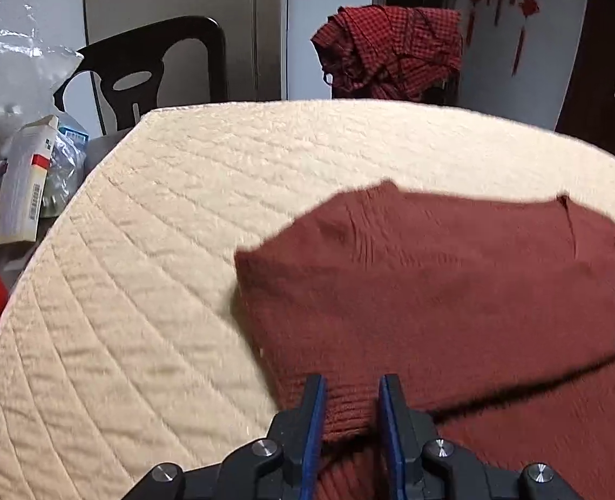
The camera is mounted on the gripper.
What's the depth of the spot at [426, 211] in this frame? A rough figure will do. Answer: ~23 centimetres
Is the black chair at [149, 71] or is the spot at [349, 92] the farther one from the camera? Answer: the spot at [349, 92]
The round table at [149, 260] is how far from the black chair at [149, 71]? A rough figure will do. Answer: ~57 centimetres
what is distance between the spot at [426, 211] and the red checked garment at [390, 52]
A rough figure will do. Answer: ~89 centimetres
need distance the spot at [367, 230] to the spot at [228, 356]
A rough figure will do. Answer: ~11 centimetres
